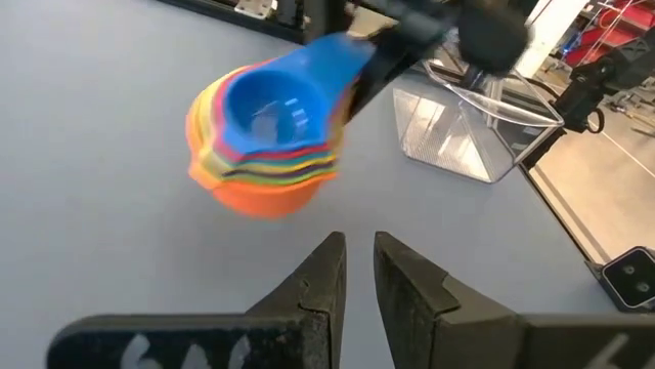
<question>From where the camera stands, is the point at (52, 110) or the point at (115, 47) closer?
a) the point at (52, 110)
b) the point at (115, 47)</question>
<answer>a</answer>
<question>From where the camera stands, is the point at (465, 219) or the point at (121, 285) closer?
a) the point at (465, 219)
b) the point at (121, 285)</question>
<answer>b</answer>
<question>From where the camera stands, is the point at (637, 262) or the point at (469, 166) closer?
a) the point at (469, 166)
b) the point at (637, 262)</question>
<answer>b</answer>
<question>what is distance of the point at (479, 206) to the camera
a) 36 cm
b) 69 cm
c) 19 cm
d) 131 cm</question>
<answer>a</answer>
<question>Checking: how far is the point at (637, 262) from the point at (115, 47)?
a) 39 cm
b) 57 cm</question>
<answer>b</answer>
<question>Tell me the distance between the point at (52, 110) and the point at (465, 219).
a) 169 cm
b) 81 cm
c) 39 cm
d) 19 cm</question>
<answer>c</answer>
